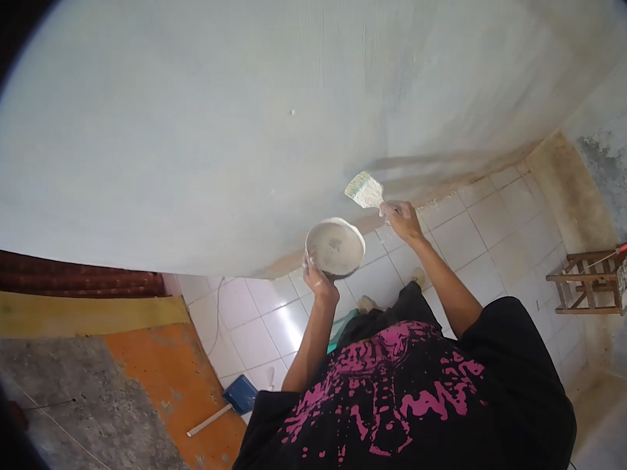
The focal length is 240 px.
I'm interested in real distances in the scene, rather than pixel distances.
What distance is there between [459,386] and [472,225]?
1.31m

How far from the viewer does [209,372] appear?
135.2cm

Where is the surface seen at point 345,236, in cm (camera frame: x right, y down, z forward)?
(8.5, 0.3, 63.2)

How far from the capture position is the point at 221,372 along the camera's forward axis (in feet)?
4.53

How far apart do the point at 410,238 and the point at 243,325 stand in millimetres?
1311

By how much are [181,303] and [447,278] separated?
165.3 cm

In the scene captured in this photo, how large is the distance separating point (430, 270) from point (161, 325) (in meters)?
1.50

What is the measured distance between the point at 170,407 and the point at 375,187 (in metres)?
1.41

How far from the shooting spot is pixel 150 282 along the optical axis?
55.07 inches

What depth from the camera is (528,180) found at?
45.00 inches

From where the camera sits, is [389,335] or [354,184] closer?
[389,335]

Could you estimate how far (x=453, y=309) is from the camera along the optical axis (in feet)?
1.26

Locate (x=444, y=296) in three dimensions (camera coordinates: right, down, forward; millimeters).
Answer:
(249, 118, 403)

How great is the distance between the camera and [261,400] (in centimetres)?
36.6

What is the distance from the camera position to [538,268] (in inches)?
40.85

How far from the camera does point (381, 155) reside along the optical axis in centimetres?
55.0

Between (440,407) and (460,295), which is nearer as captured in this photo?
(440,407)

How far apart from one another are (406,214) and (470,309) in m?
0.24

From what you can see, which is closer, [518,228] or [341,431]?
[341,431]

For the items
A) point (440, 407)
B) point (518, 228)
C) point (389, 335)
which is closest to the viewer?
point (440, 407)

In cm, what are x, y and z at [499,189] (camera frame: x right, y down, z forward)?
(119.5, -31.0, 120.2)

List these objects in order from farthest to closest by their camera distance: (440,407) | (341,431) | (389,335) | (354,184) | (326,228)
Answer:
(326,228) → (354,184) → (389,335) → (341,431) → (440,407)

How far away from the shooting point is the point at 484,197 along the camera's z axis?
1.23 metres
